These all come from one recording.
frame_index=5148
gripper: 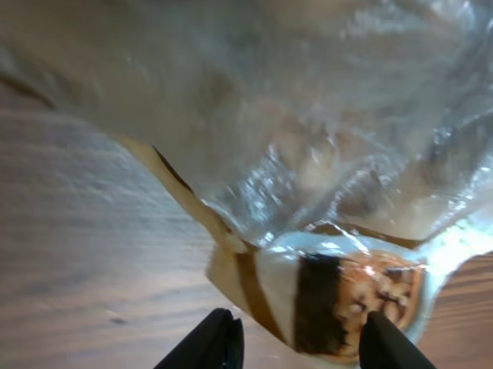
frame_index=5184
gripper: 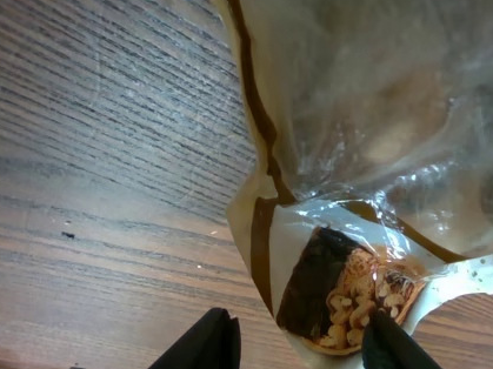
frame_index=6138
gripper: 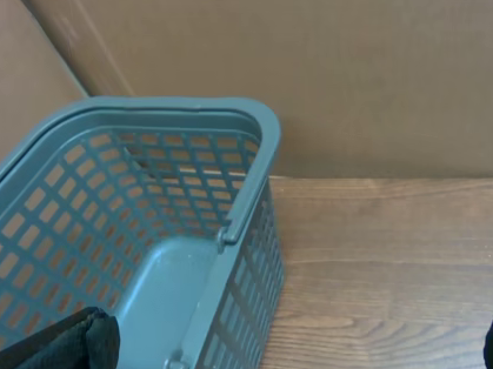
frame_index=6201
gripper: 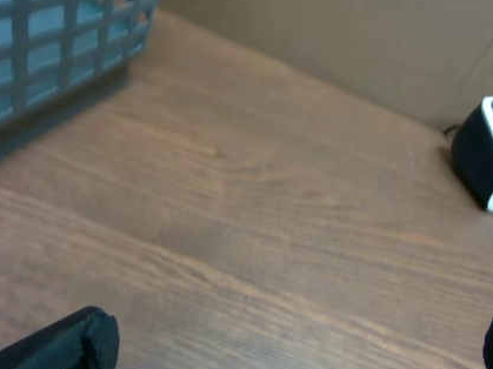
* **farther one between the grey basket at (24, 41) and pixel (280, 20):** pixel (280, 20)
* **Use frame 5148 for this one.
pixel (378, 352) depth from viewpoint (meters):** 0.07
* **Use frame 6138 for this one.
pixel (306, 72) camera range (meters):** 0.54
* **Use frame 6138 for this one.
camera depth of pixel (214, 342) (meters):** 0.29
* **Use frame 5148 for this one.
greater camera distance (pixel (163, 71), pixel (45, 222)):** pixel (45, 222)
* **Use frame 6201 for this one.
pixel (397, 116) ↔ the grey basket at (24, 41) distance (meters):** 0.46
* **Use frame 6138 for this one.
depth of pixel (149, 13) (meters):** 0.55
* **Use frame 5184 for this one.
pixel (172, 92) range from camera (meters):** 0.10
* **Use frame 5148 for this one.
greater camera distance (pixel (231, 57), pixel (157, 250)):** pixel (157, 250)
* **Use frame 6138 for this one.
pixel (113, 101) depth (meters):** 0.48
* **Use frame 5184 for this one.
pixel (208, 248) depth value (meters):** 0.15
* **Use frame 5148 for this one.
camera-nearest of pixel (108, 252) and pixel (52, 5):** pixel (52, 5)
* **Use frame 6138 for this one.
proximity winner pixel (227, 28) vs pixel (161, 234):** pixel (227, 28)
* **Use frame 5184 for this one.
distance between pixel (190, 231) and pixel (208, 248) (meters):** 0.01
